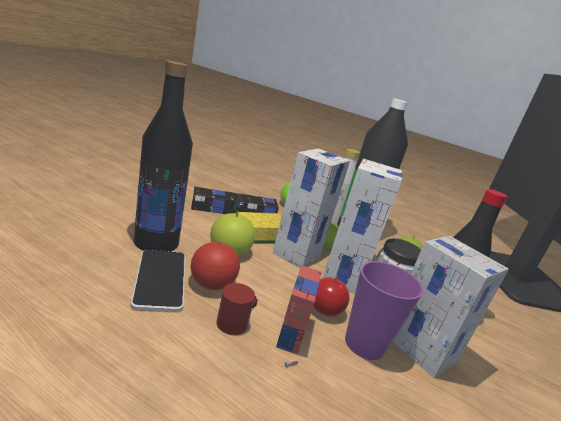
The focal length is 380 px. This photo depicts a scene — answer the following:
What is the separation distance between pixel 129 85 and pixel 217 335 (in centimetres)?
173.6

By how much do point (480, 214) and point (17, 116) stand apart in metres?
1.211

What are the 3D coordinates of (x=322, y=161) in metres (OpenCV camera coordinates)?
(0.068, -0.080, 0.630)

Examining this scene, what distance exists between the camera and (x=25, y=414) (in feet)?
1.174

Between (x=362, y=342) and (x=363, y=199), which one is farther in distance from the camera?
(x=363, y=199)

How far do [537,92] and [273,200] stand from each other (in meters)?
0.707

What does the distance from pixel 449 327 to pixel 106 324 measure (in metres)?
0.438

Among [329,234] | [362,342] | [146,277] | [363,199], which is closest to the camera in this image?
[362,342]

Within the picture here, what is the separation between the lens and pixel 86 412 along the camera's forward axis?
372 mm

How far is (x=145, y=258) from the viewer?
23.94 inches

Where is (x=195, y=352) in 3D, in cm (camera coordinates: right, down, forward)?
(-10.3, 17.4, 47.0)

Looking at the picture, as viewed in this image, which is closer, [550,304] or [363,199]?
[363,199]

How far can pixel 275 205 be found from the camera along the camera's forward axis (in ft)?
2.802

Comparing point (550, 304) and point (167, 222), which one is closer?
point (167, 222)

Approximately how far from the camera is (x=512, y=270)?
0.866 m

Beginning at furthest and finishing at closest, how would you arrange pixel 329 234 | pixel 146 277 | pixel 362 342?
pixel 329 234 → pixel 146 277 → pixel 362 342

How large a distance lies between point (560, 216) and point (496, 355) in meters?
0.363

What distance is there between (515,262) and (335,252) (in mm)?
482

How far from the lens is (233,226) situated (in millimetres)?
649

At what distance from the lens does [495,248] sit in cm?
101.8

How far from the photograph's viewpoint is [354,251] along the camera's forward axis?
25.34 inches

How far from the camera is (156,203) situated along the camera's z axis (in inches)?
23.79

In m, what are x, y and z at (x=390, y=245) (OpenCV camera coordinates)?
(0.180, 0.058, 0.628)
